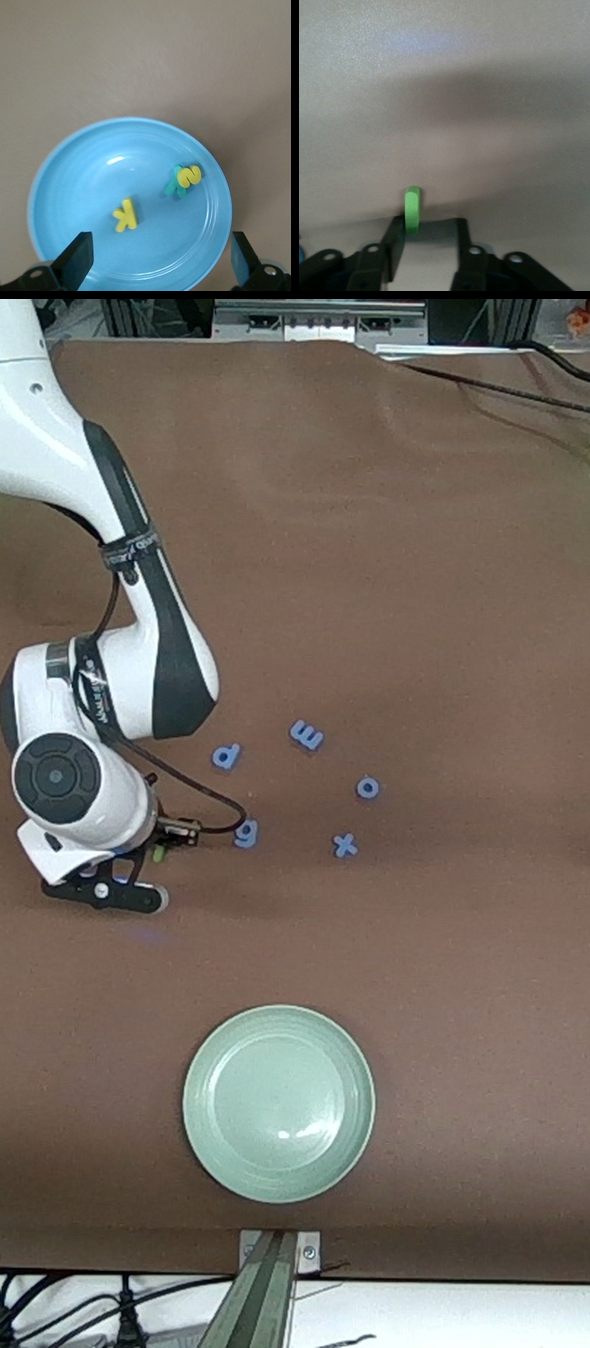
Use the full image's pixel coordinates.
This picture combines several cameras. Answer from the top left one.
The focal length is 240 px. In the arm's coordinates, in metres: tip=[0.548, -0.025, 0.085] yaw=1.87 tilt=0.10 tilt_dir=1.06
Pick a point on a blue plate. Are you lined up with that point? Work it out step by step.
Blue plate: pixel (73, 181)
Where the gripper would land: (162, 193)
Gap right in the picture ≈ -0.092 m
Gap up in the picture ≈ 0.017 m
Picture right, in the arm's axes = (cos(yaw), sin(yaw)) = (cos(1.87), sin(1.87)) = (-0.295, 0.956)
Picture up, in the arm's axes = (-sin(yaw), cos(yaw)) = (-0.956, -0.295)
Move = gap right * picture right + gap up * picture up = -0.092 * (-0.295, 0.956) + 0.017 * (-0.956, -0.295) = (0.011, -0.093) m
Goal = tip + move = (0.548, -0.025) + (0.011, -0.093) = (0.559, -0.118) m
Length of the move = sqrt(0.011^2 + (-0.093)^2) = 0.094 m
Lined up (within 0.02 m)? 0.094 >= 0.02, so no
